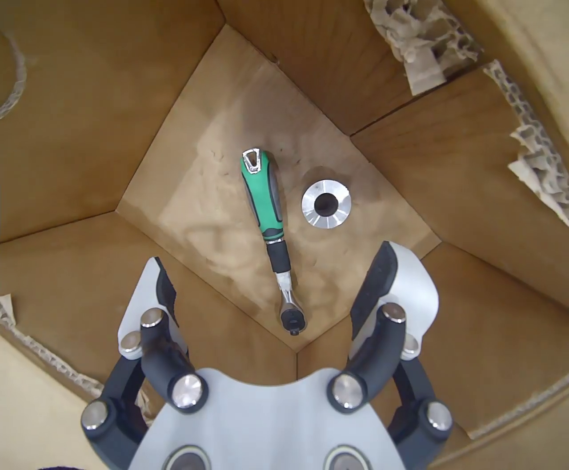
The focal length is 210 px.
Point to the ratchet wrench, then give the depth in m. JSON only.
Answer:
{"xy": [267, 208], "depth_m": 0.203}

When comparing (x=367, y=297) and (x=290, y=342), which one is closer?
(x=367, y=297)

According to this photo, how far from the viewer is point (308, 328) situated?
269 mm

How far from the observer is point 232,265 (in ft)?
0.83

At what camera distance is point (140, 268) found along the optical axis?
0.702ft

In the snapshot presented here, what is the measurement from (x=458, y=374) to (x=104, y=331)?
0.795ft

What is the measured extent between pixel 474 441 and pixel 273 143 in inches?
9.77

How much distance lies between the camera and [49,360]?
0.398 ft

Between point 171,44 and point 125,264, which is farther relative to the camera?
point 125,264

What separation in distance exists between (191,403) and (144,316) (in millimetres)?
43

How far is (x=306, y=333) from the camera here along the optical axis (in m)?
0.27

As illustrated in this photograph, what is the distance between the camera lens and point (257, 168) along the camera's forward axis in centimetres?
18.8

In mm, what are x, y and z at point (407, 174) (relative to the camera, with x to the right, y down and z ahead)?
(99, -48, 152)

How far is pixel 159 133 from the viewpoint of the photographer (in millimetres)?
208

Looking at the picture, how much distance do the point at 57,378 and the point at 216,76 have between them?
24.8cm

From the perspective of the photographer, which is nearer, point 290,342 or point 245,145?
point 245,145

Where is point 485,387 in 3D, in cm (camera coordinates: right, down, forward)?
(12.3, 8.4, 11.3)

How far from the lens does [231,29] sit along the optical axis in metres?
0.17
